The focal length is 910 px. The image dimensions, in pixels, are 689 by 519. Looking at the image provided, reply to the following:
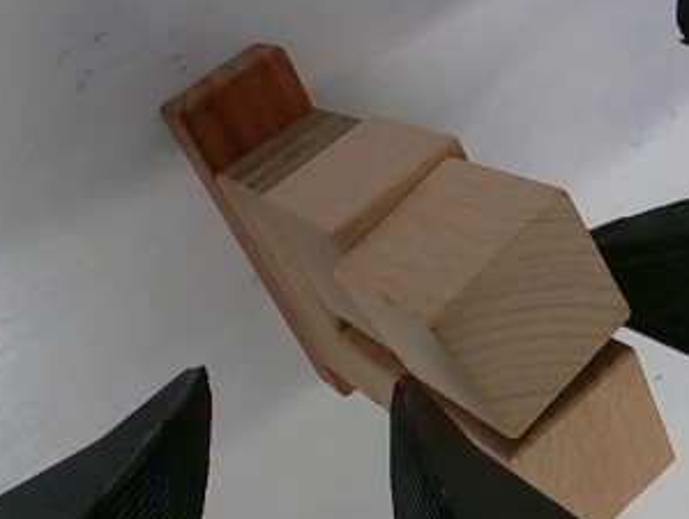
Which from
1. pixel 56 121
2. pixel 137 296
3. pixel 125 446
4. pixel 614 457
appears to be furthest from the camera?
pixel 137 296

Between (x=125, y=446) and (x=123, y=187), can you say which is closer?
(x=125, y=446)

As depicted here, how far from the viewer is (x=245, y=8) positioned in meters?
0.212

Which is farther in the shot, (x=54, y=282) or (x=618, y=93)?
(x=618, y=93)

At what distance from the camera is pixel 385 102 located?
238mm

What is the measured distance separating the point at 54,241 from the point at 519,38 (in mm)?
137

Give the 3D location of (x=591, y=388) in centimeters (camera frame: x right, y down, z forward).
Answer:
(4.1, 2.1, 15.0)

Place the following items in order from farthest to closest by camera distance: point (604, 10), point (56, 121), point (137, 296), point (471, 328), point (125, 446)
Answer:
point (604, 10)
point (137, 296)
point (56, 121)
point (471, 328)
point (125, 446)

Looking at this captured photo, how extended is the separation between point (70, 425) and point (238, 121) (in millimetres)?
85

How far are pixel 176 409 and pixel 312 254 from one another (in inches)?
2.25

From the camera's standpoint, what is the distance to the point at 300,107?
21.0cm

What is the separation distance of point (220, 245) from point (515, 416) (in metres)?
0.105

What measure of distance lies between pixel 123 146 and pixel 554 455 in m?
0.118

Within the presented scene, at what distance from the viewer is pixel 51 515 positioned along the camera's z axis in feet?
0.278

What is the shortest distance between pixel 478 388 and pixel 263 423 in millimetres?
119

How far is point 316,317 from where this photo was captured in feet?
0.669

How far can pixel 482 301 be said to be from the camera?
13.4 centimetres

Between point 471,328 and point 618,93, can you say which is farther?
point 618,93

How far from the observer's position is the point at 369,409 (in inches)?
10.35

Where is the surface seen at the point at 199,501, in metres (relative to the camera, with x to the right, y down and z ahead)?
(-0.023, 0.038, 0.139)

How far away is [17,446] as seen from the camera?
0.700 ft

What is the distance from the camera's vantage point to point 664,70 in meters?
0.284

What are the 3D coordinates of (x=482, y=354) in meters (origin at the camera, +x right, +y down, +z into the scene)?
(0.021, 0.014, 0.136)
